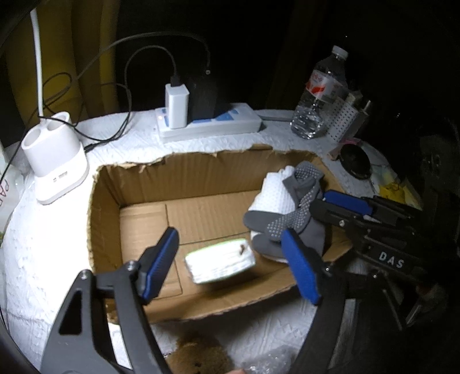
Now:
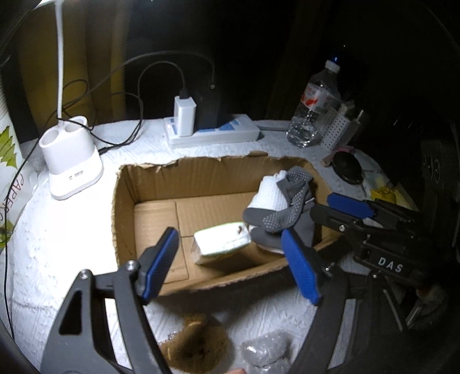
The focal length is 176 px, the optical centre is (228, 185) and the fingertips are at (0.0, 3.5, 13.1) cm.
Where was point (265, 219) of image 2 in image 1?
[269, 225]
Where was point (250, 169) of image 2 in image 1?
[252, 165]
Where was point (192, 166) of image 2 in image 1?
[182, 164]
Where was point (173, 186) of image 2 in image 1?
[162, 187]
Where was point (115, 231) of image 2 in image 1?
[91, 247]
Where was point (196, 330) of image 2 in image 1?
[191, 353]
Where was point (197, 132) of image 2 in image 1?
[191, 123]
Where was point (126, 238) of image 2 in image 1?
[108, 251]
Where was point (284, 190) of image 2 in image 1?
[291, 189]
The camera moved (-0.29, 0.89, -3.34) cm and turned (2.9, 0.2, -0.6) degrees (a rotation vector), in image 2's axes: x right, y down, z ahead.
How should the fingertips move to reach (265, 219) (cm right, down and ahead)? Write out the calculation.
Same point in image 1: (269, 225)
Lens distortion: small
With the camera's turn undone = (269, 225) rotated by (-2.9, -0.2, 0.6) degrees = (268, 235)
Shift in y = 235 - 219 = 16 px
Pixels from centre = 235 - 185 = 50 px
Depth = (focal length * move down - pixels from centre * move ahead) / shift = (176 * 0.89 - 50 * (-3.34)) / 16 = (156.64 - (-167)) / 16 = 323.64 / 16 = 20.2 cm
Right of the camera = (x - centre x) * depth / focal length = (265 - 228) * 20.2 / 176 = 4.2 cm
Down from the camera = (y - centre y) * depth / focal length = (219 - 185) * 20.2 / 176 = 3.9 cm
From the fingertips = (right, down, depth) - fingertips = (4.2, 3.9, 20.2) - (0.0, 3.5, 13.1) = (4.2, 0.4, 7.1) cm
Would closing now pinch that exact spot? no
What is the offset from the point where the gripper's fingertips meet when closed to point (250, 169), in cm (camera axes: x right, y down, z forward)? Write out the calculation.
Same point in image 1: (252, 165)
Lens distortion: small
With the camera's turn undone = (252, 165) rotated by (-2.9, -0.2, 0.6) degrees = (251, 174)
Shift in y = 174 - 169 = 5 px, too small to triangulate
Estimated depth ≈ 23.3 cm
Right of the camera = (x - centre x) * depth / focal length = (250 - 228) * 23.3 / 176 = 2.9 cm
Down from the camera = (y - centre y) * depth / focal length = (169 - 185) * 23.3 / 176 = -2.1 cm
From the fingertips = (right, down, depth) - fingertips = (2.9, -2.1, 23.3) - (0.0, 3.5, 13.1) = (2.9, -5.6, 10.2) cm
Would closing now pinch that exact spot? no
